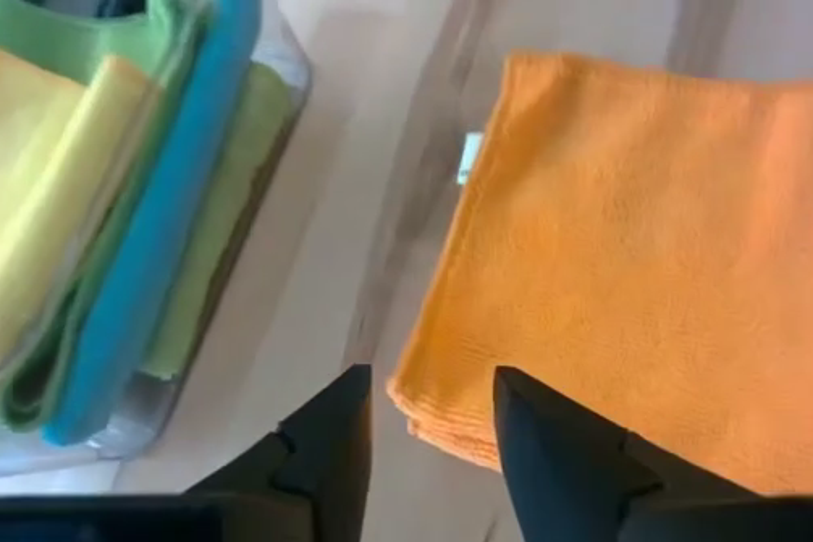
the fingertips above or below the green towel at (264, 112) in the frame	below
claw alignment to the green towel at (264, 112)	2.7 inches to the left, then 2.1 inches up
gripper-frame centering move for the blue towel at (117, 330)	4.6 inches to the left, then 1.1 inches down
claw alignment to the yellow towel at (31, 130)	6.9 inches to the left, then 1.8 inches up
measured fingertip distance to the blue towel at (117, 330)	6.0 inches
